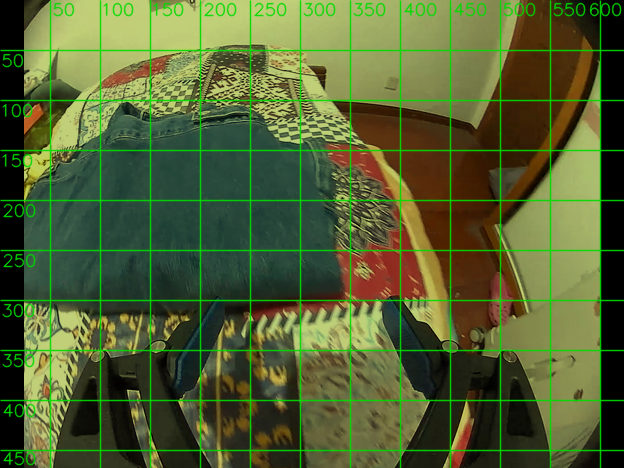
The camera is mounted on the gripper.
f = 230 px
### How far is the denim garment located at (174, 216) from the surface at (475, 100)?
2.104 meters.

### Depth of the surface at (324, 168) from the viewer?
0.209 meters.

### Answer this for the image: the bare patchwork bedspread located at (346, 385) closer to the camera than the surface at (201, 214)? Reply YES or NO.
YES.

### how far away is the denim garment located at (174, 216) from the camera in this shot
0.161 meters.

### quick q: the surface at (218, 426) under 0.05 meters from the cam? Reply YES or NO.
NO.

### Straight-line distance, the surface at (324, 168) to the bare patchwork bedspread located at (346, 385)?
0.178 meters.

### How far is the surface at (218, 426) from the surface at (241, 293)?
0.093 meters.

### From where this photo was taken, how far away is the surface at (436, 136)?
1.373 meters.

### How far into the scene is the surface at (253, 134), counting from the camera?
0.232 meters.

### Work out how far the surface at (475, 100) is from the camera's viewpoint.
1.278 meters.

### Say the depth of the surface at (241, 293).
0.141 meters.

